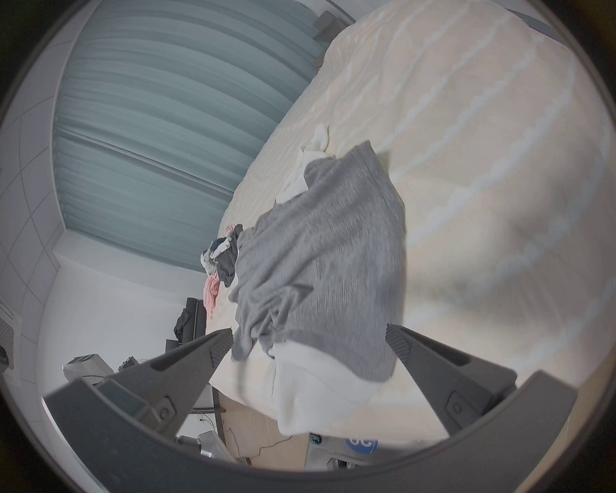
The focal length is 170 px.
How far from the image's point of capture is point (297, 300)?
26.0 cm

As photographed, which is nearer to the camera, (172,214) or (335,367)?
(335,367)

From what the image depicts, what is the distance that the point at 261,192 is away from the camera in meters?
0.686

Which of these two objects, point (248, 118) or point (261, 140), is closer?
point (248, 118)

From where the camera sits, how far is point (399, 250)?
16.1cm

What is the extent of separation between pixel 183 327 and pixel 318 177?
8.382 ft

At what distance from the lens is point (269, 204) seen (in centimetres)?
53.7

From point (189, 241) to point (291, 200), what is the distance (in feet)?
7.030

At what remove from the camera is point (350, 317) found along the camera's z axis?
0.579ft

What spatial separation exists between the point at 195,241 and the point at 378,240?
7.583 ft

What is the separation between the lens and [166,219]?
1544 millimetres

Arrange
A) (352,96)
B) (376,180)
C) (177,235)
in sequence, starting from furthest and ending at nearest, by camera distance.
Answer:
(177,235) > (352,96) > (376,180)

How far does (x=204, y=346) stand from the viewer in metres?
0.060

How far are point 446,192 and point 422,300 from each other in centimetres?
11.1

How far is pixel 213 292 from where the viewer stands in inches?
33.75

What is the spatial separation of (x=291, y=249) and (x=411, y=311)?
224 mm

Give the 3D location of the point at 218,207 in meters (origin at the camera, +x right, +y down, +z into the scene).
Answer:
(-0.977, -0.425, 1.670)

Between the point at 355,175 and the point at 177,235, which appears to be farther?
the point at 177,235

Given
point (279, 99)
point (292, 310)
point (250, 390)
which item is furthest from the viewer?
point (279, 99)

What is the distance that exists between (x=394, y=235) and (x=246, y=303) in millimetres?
386

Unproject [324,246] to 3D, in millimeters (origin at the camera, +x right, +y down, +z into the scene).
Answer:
(25, -1, 243)

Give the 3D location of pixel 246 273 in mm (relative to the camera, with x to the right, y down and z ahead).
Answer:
(-184, 82, 477)

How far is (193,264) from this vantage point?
2214 mm
